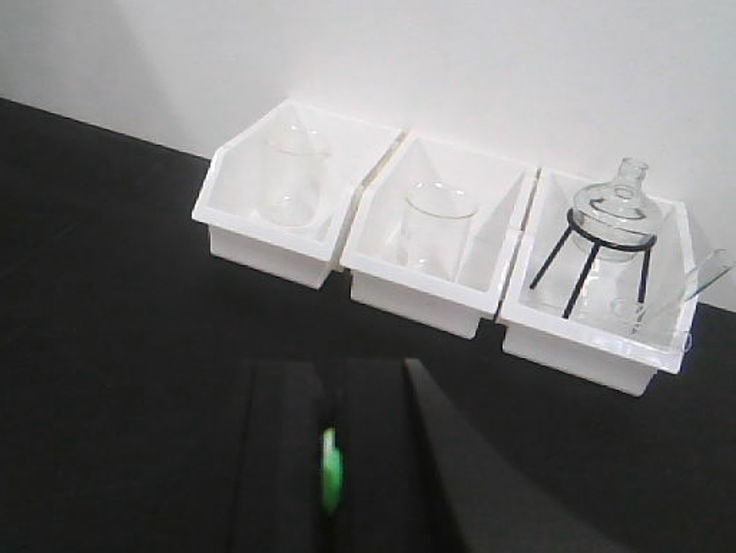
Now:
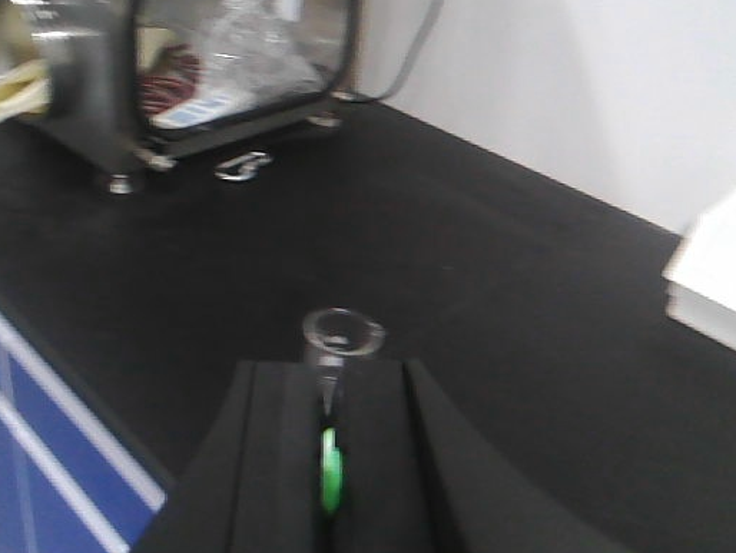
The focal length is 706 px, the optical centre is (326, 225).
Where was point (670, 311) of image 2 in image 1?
[211, 249]
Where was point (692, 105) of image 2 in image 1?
[218, 39]
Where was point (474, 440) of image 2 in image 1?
on the gripper
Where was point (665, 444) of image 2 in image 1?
[174, 392]
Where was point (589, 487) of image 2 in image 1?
[74, 467]
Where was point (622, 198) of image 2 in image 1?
[187, 143]
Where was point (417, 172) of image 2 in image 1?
out of view
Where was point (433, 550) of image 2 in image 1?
on the gripper
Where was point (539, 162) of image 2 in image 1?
[104, 119]
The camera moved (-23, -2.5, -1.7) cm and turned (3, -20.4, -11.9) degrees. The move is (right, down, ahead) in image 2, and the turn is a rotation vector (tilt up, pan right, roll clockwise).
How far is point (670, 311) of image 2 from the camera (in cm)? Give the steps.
Same point in image 1: (211, 249)
Lens distortion: small
With the camera's turn undone = (211, 249) rotated by (-3, 20.4, 11.9) degrees = (457, 288)
Disparity in x = 457 - 670 = -213 px
Pixels from centre = 457 - 326 = 131 px
Depth = (focal length × move right - pixels from centre × move ahead) / disparity = (706 × (-23) - 131 × (-1.7)) / (-213) = (-16238 - (-222.7)) / (-213) = -16015.3 / (-213) = 75.2 cm
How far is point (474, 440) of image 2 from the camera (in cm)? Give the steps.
Same point in image 1: it moves with the camera, so can't triangulate
Depth by eye ≈ 9.5 cm
